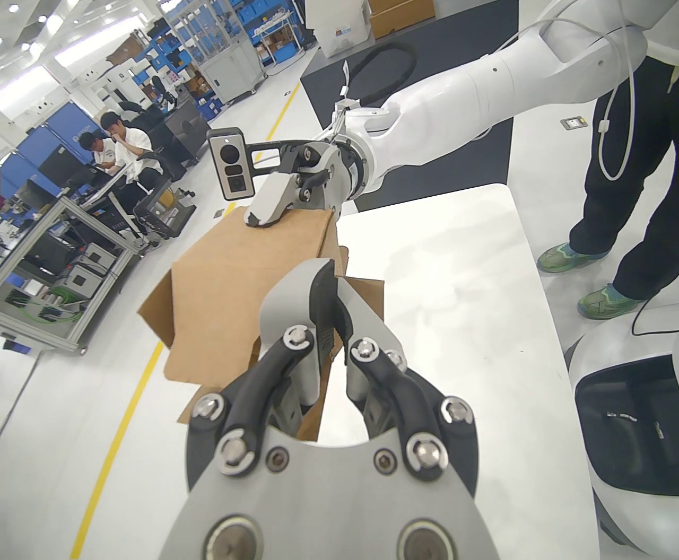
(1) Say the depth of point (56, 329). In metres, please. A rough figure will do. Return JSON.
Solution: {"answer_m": 2.12}
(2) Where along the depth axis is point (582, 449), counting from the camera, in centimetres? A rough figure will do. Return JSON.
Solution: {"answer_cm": 30}
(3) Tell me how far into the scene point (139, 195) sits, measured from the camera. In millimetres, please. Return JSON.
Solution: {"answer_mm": 2664}
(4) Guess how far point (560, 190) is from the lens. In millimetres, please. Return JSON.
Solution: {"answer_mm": 1251}
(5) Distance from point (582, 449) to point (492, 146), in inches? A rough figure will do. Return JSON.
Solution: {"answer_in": 47}
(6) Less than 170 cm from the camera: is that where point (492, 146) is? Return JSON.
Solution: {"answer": true}
